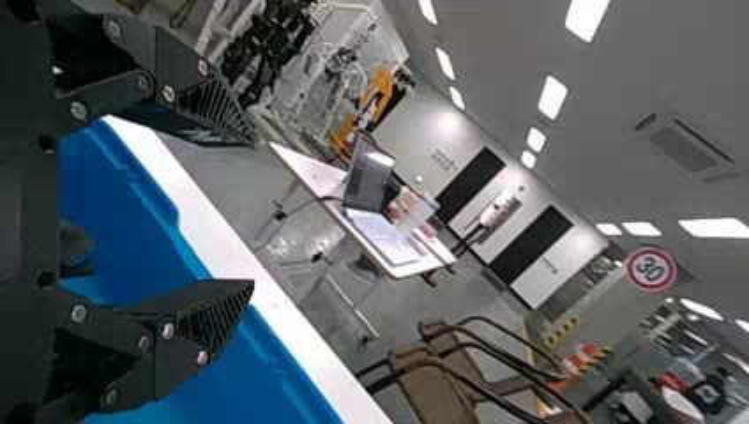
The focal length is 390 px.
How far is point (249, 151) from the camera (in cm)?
342.5
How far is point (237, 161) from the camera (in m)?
2.98
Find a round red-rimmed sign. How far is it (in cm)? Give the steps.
Pixel: (650, 264)
Edge pixels: (635, 253), (669, 286)
Span in the image = √((669 - 635)² + (286 - 253)²) = 47 px
Physical span ≈ 49.4 cm
Distance from the camera = focal length × physical span / span in the image = 390 × 49.4 / 47 = 409.9 cm
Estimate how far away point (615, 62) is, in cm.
334.1
